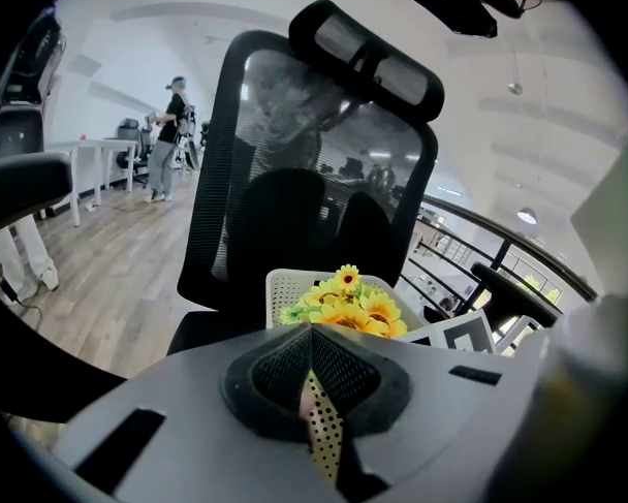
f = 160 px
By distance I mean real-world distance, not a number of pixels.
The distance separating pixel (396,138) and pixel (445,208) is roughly 115.6 cm.
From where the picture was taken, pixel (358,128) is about 24.4 cm away.
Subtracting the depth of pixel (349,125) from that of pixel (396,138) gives 3.8 cm.
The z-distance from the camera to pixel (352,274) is 20.0 cm.
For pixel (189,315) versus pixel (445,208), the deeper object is pixel (445,208).
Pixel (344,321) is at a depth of 19.0 cm.
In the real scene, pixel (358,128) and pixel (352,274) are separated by 26.9 cm, point to point.
